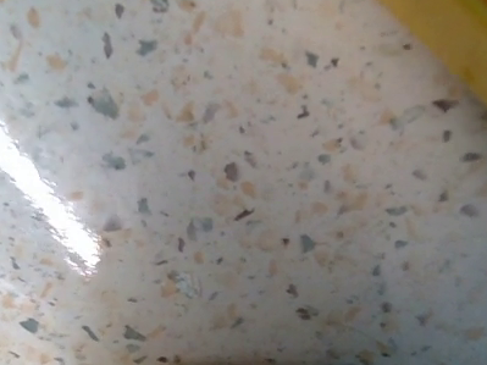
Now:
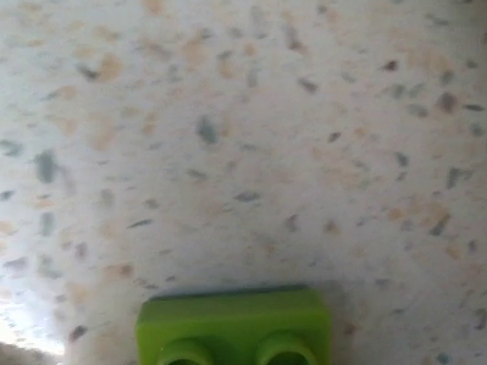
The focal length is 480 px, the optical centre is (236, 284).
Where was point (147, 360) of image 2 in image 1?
moved
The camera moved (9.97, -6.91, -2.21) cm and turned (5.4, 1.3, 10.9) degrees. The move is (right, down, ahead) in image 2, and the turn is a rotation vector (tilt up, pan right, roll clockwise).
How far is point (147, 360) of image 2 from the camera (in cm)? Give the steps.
Same point in image 1: it moved, so can't triangulate
Estimated depth ~ 7.8 cm
